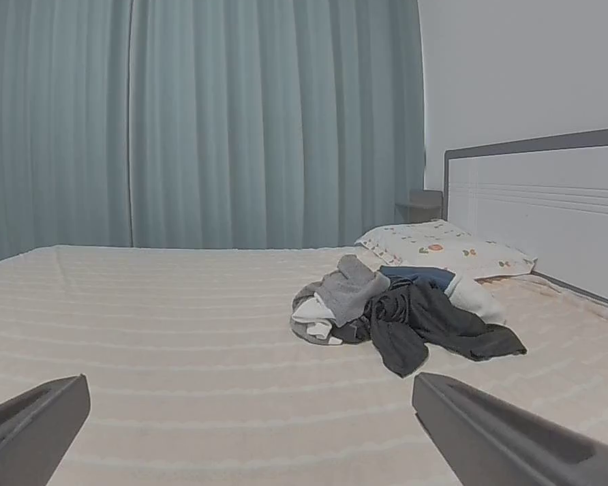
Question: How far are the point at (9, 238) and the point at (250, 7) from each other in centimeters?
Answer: 210 cm

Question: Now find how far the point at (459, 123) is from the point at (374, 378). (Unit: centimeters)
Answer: 139 cm

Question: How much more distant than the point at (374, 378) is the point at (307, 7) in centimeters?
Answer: 117 cm

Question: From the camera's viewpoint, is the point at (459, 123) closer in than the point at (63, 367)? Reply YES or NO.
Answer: NO

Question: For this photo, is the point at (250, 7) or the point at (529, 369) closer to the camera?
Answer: The point at (529, 369)

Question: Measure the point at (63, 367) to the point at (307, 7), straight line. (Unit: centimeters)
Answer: 205 cm

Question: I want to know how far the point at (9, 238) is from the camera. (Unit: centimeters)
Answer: 181 cm

